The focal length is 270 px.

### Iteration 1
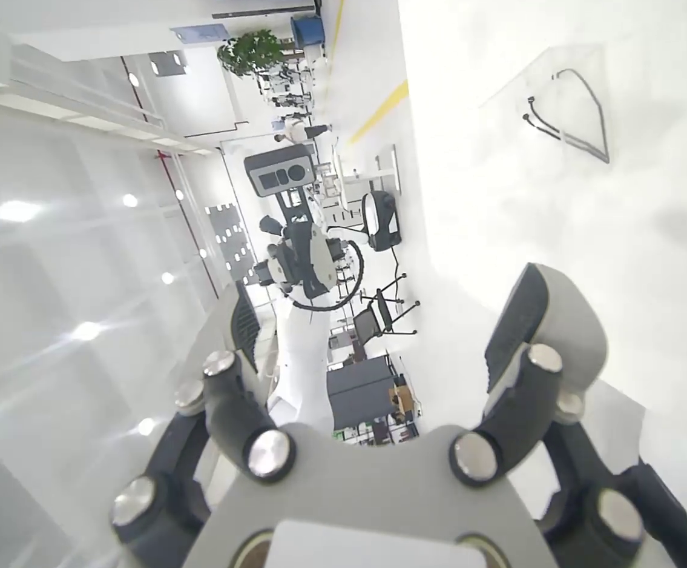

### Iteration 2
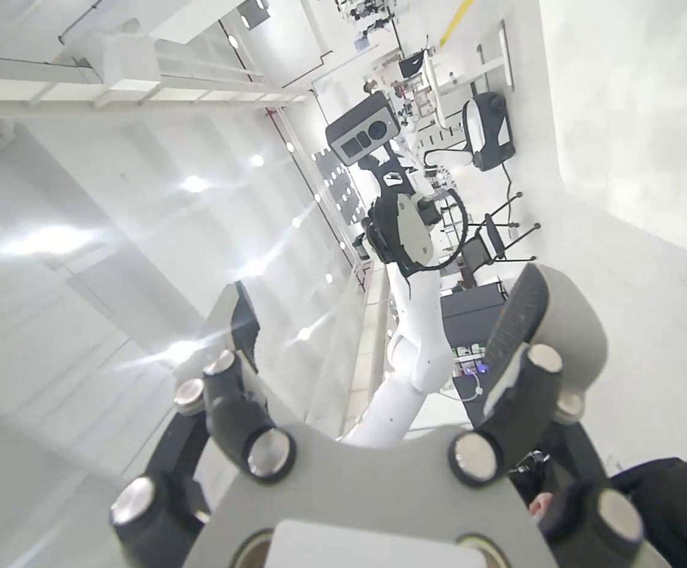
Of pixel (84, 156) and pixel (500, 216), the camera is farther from pixel (84, 156).
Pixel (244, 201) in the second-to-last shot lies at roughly 21.9 ft from the camera.
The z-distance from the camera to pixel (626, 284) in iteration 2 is 4.5 ft.
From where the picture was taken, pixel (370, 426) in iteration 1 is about 15.8 ft away.
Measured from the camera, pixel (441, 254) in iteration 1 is 1.7 ft away.
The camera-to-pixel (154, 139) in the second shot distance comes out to 16.6 ft.
